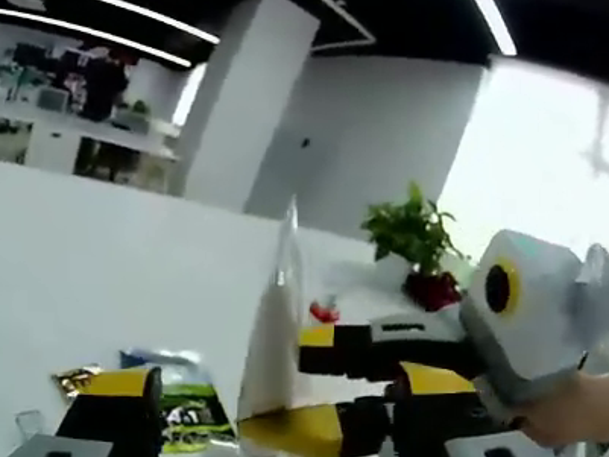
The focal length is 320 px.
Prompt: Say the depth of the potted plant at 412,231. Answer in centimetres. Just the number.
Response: 109

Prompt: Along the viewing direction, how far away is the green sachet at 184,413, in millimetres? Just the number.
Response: 293

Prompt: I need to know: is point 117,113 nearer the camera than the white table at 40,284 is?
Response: no

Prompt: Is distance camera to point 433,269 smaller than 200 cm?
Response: yes

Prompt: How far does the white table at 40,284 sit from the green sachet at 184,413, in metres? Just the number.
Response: 0.29

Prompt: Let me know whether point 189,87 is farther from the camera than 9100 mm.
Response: no

